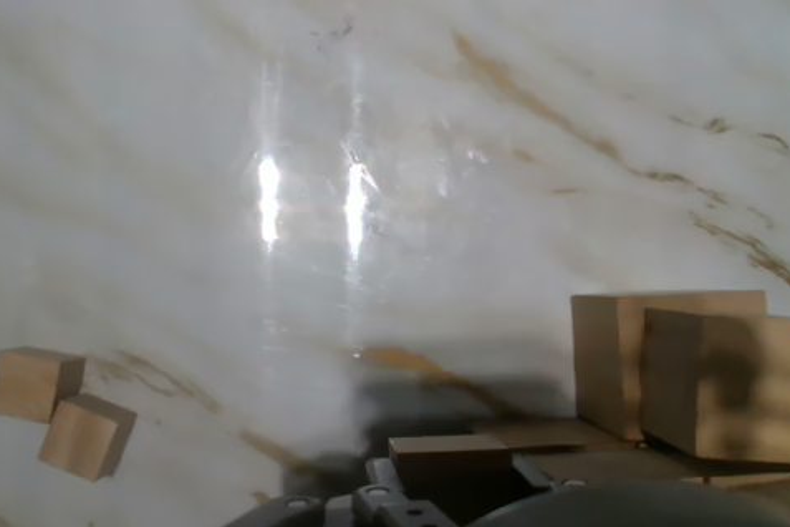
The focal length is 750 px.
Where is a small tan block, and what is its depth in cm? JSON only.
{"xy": [38, 373], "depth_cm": 34.5}
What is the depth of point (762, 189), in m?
0.355
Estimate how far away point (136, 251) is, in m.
0.372
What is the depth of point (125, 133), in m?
0.371
